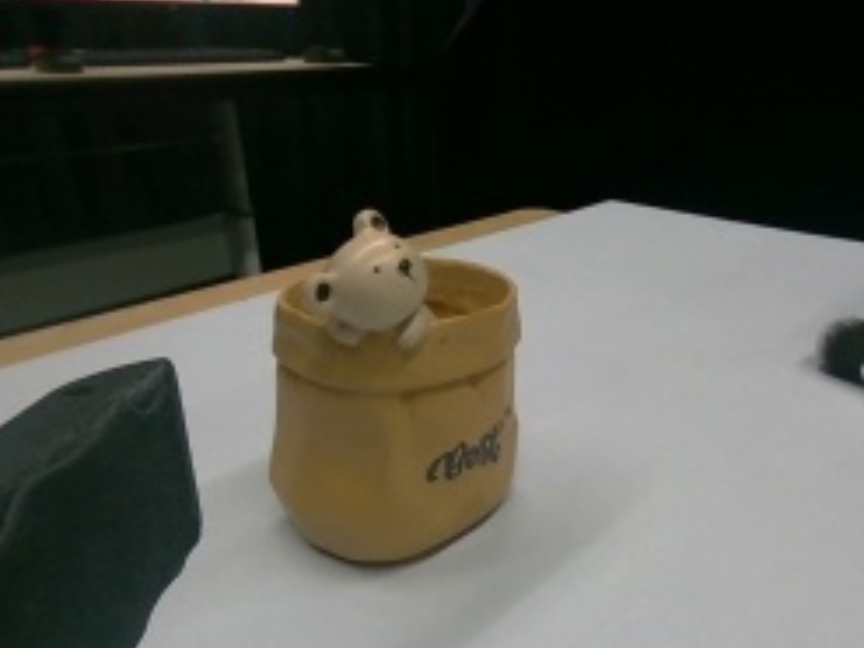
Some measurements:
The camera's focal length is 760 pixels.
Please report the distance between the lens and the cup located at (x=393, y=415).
Approximately 21.8 cm.
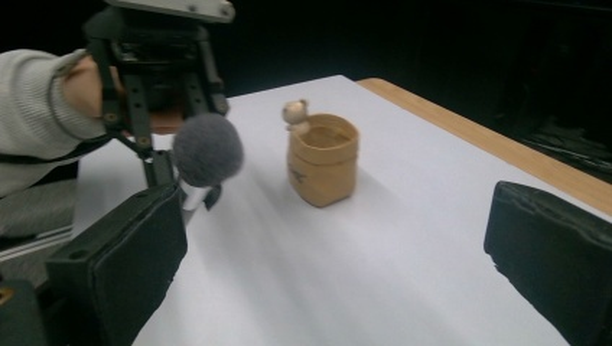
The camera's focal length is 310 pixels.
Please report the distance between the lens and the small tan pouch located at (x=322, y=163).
Approximately 31.3 cm.
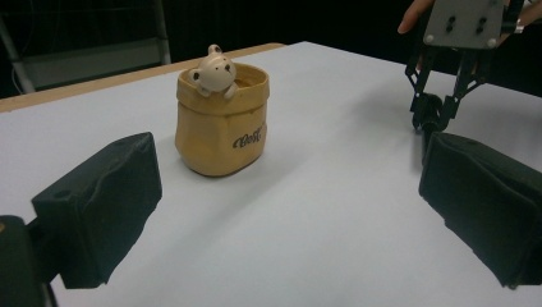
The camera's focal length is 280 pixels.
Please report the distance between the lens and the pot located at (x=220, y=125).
Approximately 21.6 cm.
